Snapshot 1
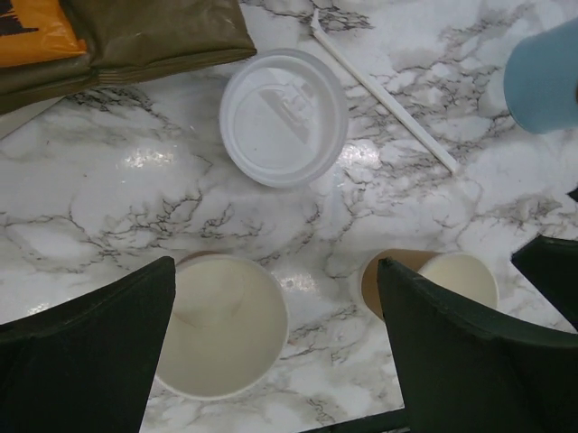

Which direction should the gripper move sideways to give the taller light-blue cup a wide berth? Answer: left
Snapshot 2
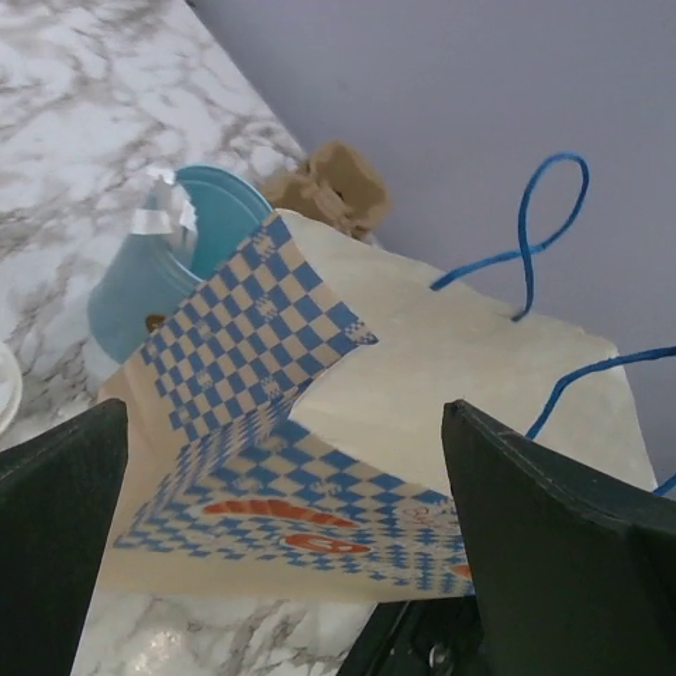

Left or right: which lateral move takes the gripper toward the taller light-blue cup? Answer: left
